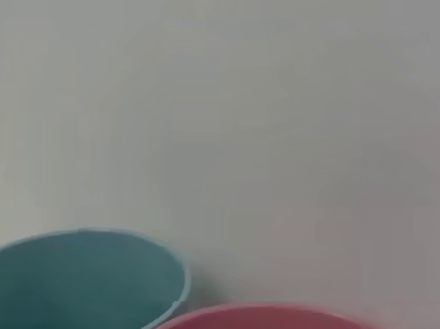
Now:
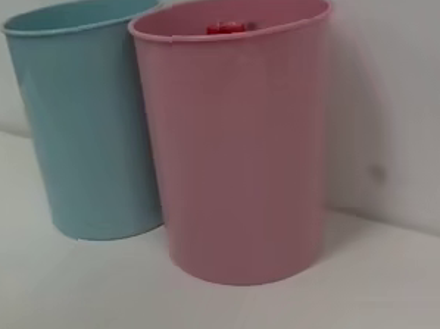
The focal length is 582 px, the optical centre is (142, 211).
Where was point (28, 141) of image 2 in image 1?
out of view
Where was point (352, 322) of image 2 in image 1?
out of view
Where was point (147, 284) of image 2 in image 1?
out of view
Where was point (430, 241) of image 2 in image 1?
out of view
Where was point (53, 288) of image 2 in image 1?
out of view
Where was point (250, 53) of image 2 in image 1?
out of view
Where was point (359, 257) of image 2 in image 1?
out of view
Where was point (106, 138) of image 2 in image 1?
out of view
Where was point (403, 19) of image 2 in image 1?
out of view
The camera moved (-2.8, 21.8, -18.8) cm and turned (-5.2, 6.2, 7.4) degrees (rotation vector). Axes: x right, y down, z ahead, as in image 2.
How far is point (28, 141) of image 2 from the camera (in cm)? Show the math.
Match in image 1: out of view, so can't triangulate
Depth by eye: about 90.4 cm
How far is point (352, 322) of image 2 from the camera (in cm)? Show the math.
Match in image 1: out of view, so can't triangulate
Depth by eye: about 45.3 cm
